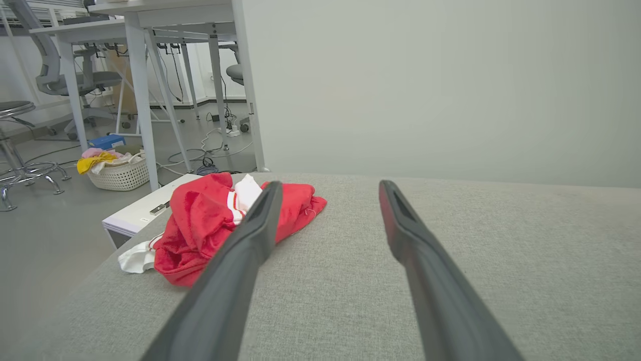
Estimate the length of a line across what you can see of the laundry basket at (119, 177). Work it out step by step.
Physical span ≈ 13.6 cm
Edges: (115, 165), (124, 191)
Span in the image = sqrt((124 - 115)^2 + (191 - 165)^2) = 28 px
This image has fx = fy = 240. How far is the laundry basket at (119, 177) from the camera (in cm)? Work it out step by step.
Distance = focal length * physical span / span in the image = 240 * 13.6 / 28 = 116.6 cm
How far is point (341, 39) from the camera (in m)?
0.59
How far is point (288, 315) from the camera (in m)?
0.23
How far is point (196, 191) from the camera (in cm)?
27.4
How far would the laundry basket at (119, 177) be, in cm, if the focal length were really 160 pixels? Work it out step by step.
Distance = focal length * physical span / span in the image = 160 * 13.6 / 28 = 77.7 cm
